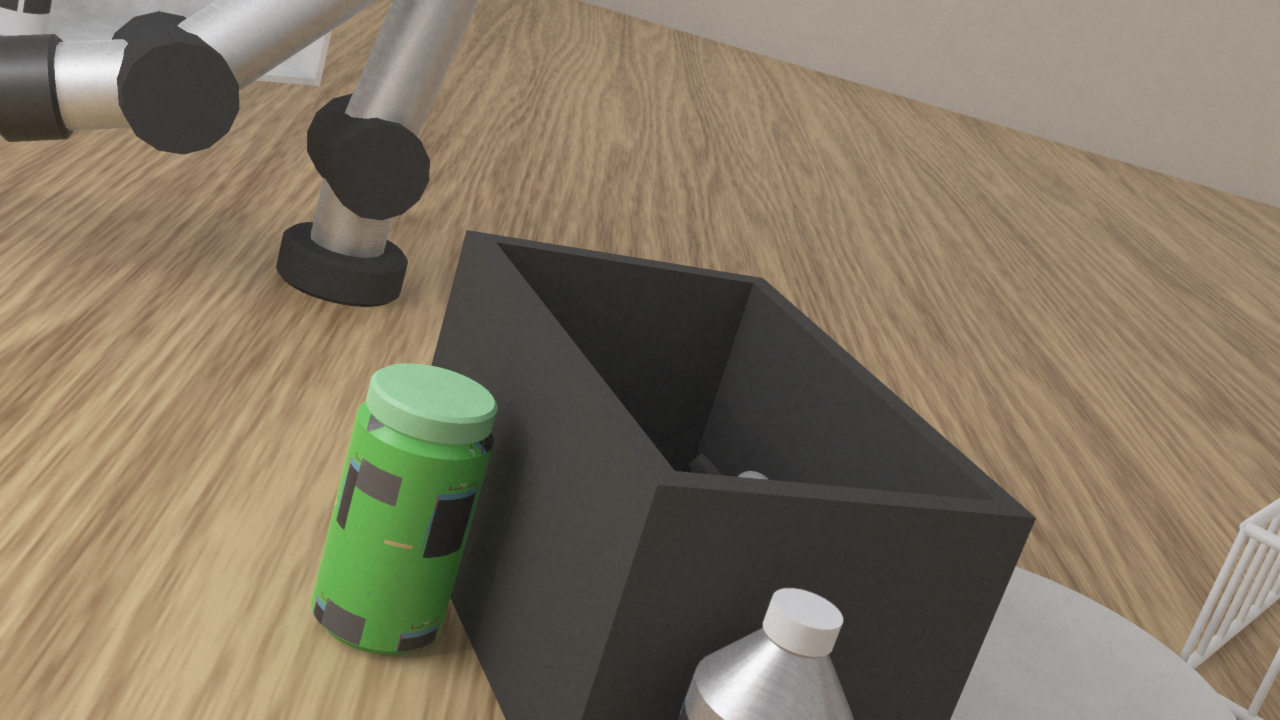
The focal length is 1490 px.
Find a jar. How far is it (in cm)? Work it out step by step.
Position in the image: (404, 508)
Endpoints: (369, 652), (440, 368)
Span in pixels = √((440 − 369)² + (652 − 368)²) = 293 px
Actual span ≈ 14.4 cm
Distance from the camera = focal length × actual span / span in pixels = 1490 × 14.4 / 293 = 73.2 cm
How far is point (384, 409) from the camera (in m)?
0.70
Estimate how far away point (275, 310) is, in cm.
112.4
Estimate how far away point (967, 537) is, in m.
0.69
